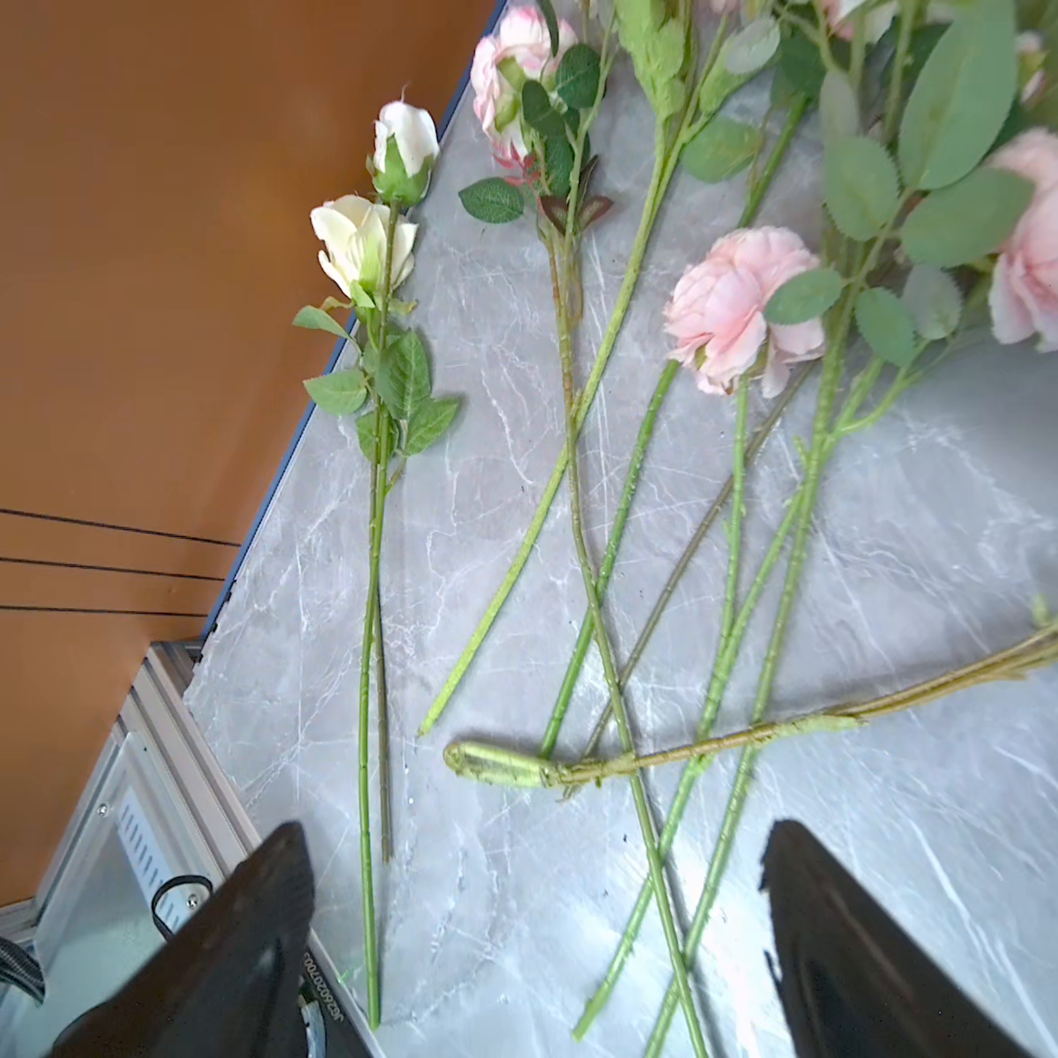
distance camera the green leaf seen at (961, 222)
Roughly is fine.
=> Roughly 21 cm.
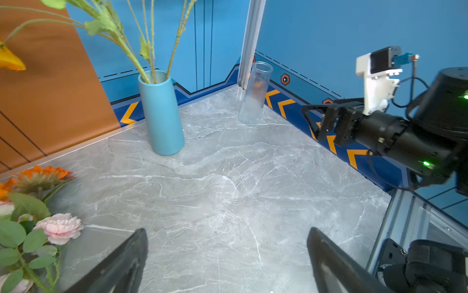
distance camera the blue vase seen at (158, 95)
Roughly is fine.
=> Roughly 37 cm.
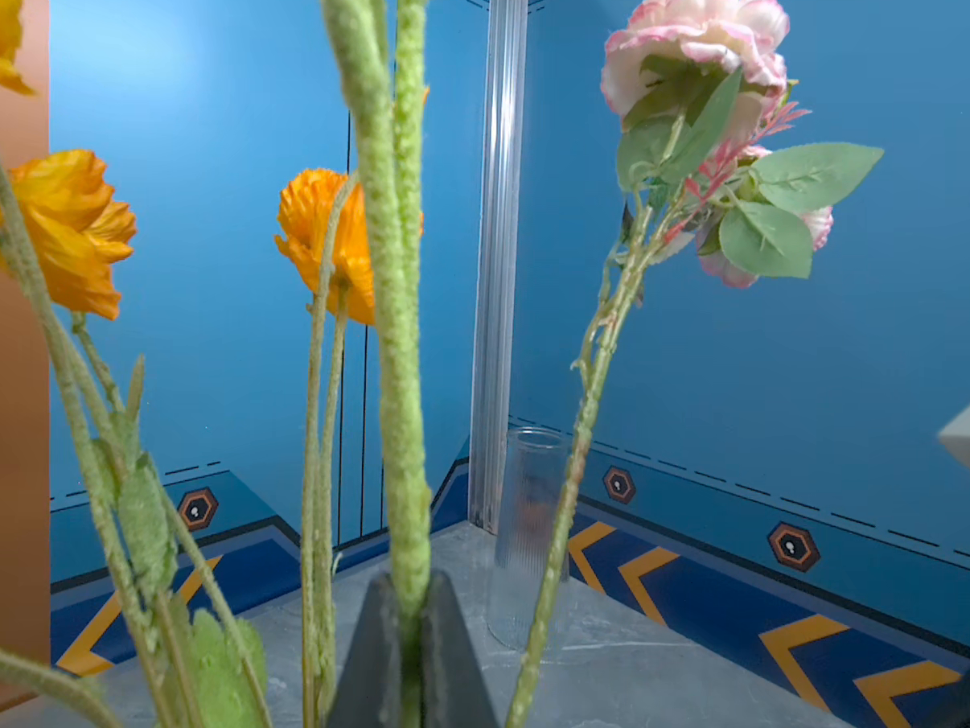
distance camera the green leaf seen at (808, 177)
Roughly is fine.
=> Roughly 25 cm.
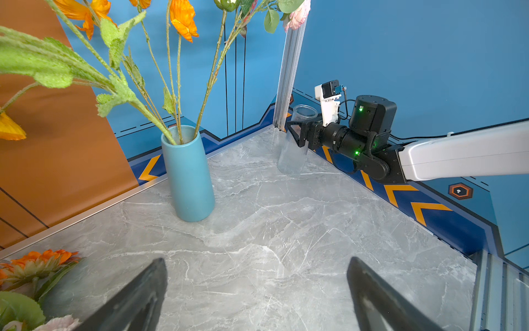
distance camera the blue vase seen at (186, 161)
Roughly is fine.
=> Roughly 35 cm.
